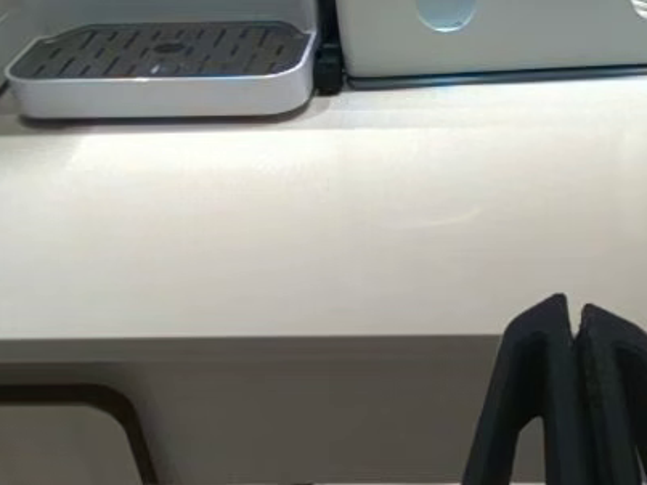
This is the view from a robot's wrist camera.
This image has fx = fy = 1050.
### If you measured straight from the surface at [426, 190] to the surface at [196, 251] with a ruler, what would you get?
13.1 centimetres

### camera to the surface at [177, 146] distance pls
66.8 centimetres

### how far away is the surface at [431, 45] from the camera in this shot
70.2 centimetres

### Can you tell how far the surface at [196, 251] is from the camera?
55.9 centimetres

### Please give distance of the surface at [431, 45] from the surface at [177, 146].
17.7 centimetres

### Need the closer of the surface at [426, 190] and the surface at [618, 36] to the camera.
the surface at [426, 190]

